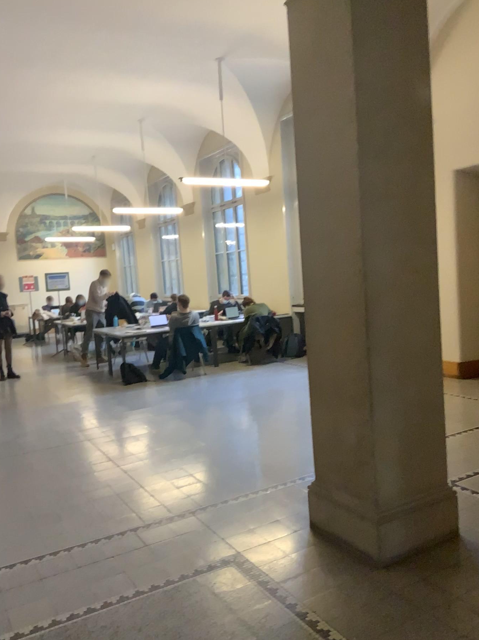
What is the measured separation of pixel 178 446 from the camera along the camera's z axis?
497 cm

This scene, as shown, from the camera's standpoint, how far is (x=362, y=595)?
104 inches

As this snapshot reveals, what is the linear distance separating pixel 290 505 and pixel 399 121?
2385 mm

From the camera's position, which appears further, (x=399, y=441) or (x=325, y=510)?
(x=325, y=510)

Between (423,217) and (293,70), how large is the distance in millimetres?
1133

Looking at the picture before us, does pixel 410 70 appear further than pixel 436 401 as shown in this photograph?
No

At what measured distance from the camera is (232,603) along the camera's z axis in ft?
8.69

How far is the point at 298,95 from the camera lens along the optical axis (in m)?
3.22

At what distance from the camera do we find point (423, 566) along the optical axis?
9.38ft

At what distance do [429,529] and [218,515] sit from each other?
126 centimetres

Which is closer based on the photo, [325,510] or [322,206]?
[322,206]

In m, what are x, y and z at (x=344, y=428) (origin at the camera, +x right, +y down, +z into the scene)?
(0.58, 0.60, 3.17)

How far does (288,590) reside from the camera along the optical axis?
2.72 meters

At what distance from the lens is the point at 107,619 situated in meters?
2.60

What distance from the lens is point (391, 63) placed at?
9.23ft

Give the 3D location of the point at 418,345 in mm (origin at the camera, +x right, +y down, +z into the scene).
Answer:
(955, 135, 3021)

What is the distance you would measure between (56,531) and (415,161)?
117 inches

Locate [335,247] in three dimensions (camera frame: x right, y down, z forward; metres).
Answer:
(0.52, -0.39, 3.02)

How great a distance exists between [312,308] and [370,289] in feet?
1.46

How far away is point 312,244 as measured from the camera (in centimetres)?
313

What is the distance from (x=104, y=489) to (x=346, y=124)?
116 inches
